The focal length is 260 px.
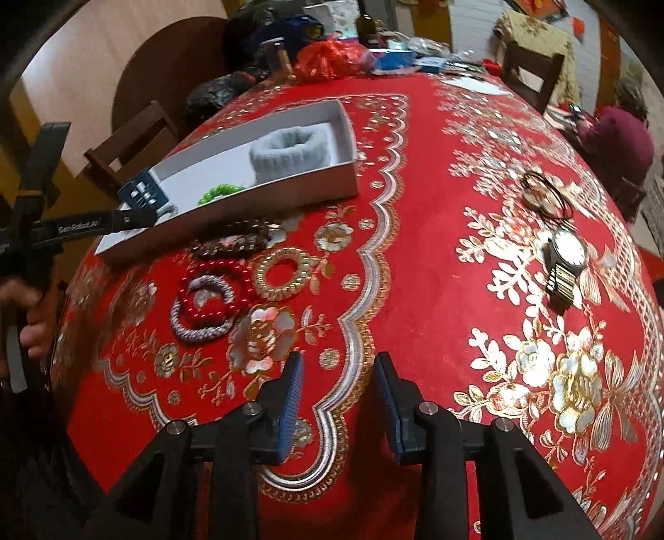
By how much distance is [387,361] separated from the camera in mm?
108

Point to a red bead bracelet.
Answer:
(213, 293)

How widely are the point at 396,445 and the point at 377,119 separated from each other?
37.3 cm

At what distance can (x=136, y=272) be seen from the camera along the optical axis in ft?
0.741

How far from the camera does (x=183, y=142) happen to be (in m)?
0.483

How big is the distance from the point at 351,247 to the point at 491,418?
139 mm

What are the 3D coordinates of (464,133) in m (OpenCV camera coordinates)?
(0.168, -0.206, 0.247)

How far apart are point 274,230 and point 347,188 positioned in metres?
0.070

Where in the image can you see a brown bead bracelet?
(232,245)

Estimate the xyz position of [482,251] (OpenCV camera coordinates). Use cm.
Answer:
(10.3, -3.0, 15.4)

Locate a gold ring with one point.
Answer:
(281,274)

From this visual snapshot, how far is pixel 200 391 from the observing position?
141 millimetres

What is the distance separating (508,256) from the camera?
0.147 metres

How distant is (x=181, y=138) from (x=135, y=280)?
940mm

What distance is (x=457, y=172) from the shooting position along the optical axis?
0.666 ft

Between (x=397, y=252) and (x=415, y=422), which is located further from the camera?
(x=397, y=252)

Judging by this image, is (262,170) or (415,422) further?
(262,170)

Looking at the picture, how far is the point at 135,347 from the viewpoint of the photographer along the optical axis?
17.1cm

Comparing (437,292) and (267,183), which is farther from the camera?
(267,183)

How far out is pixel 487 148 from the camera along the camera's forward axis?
222 millimetres

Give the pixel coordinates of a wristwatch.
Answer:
(567, 258)
